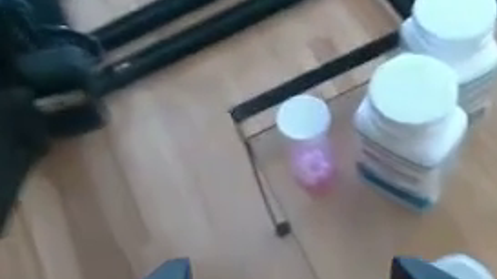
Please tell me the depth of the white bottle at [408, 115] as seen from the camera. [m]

0.26 meters, roughly.

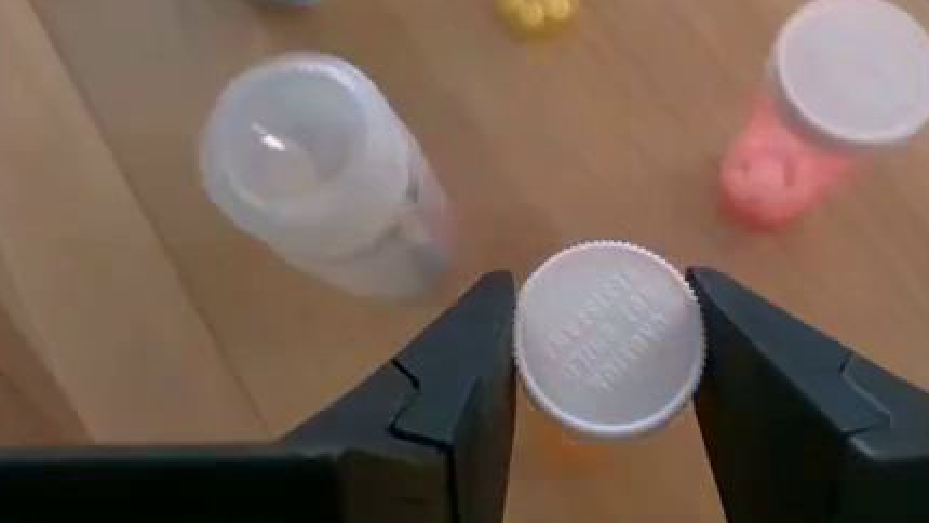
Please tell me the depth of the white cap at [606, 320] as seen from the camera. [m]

0.09 meters, roughly.

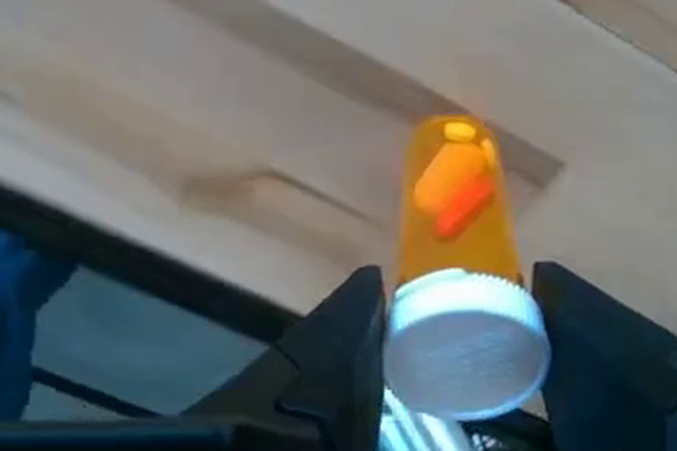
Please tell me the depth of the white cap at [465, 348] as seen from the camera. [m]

0.09 meters, roughly.

